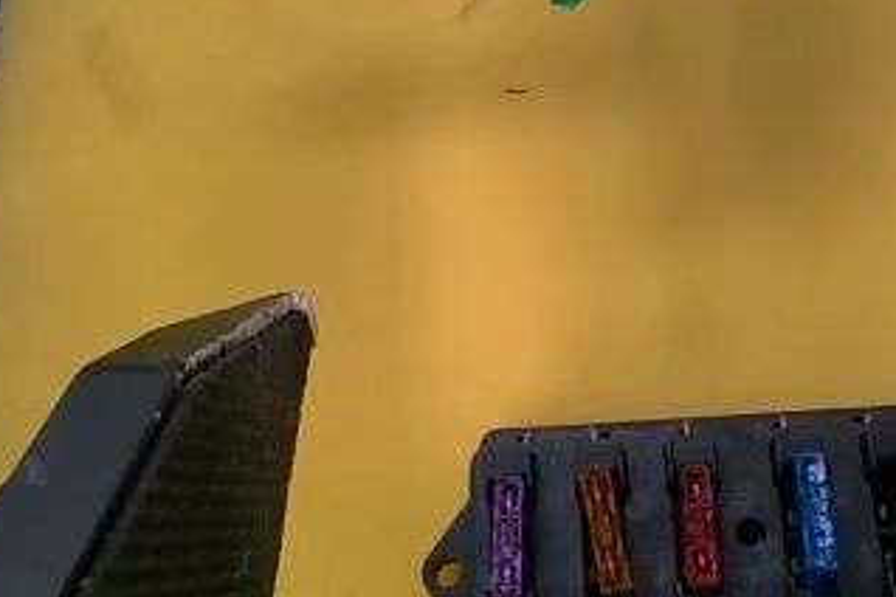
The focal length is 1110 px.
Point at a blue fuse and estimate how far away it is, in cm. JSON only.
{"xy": [810, 466], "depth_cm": 16.8}
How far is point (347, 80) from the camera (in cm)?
24.5
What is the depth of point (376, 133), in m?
0.239
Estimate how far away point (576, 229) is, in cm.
22.6
